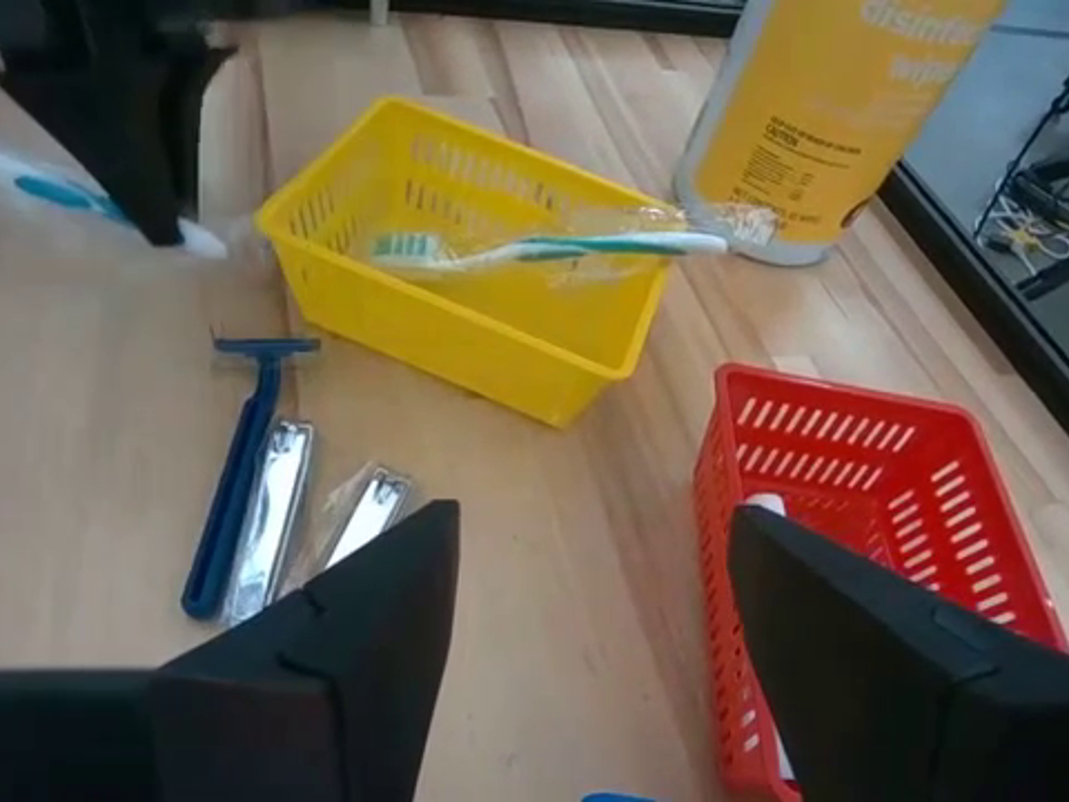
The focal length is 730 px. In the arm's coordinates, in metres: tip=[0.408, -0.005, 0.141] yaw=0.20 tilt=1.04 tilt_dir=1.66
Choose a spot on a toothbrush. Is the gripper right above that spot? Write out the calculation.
Toothbrush: pixel (406, 252)
Going straight down, the gripper lands at: (480, 762)
Error right in the picture ≈ -0.049 m
Error up in the picture ≈ 0.201 m
Picture right, in the arm's axes = (cos(yaw), sin(yaw)) = (cos(0.20), sin(0.20)) = (0.980, 0.199)
Picture up, in the arm's axes = (-sin(yaw), cos(yaw)) = (-0.199, 0.980)
Move = error right × picture right + error up × picture up = -0.049 × (0.980, 0.199) + 0.201 × (-0.199, 0.980) = (-0.088, 0.187) m
New position = tip + move = (0.408, -0.005) + (-0.088, 0.187) = (0.320, 0.182) m
Length of the move = √((-0.088)² + 0.187²) = 0.207 m
Lined up (within 0.02 m)? 0.207 ≥ 0.02, so no
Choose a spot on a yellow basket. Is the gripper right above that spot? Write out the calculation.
Yellow basket: pixel (531, 341)
Going straight down, the gripper lands at: (480, 762)
Error right in the picture ≈ 0.004 m
Error up in the picture ≈ 0.130 m
Picture right, in the arm's axes = (cos(yaw), sin(yaw)) = (cos(0.20), sin(0.20)) = (0.980, 0.199)
Picture up, in the arm's axes = (-sin(yaw), cos(yaw)) = (-0.199, 0.980)
Move = error right × picture right + error up × picture up = 0.004 × (0.980, 0.199) + 0.130 × (-0.199, 0.980) = (-0.022, 0.128) m
New position = tip + move = (0.408, -0.005) + (-0.022, 0.128) = (0.386, 0.123) m
Length of the move = √((-0.022)² + 0.128²) = 0.130 m
Lined up (within 0.02 m)? 0.130 ≥ 0.02, so no
